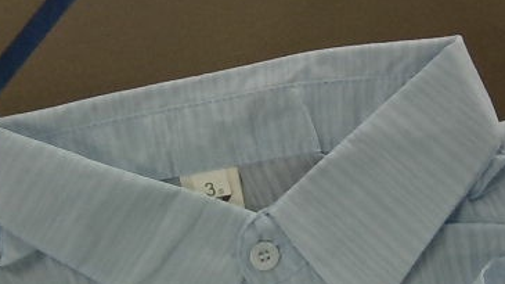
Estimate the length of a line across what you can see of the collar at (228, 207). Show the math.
Real size ≈ 19.5 cm
Edges: (31, 244), (487, 159)
Apparent size = √((487 - 31)² + (244 - 159)²) = 464 px
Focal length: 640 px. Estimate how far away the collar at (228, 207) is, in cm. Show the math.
Depth = focal length · real size / apparent size = 640 · 19.5 / 464 = 26.9 cm
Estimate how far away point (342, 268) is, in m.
0.268
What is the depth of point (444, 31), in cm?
26.8
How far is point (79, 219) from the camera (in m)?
0.274
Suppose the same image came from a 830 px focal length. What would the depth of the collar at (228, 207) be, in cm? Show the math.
Depth = focal length · real size / apparent size = 830 · 19.5 / 464 = 34.9 cm
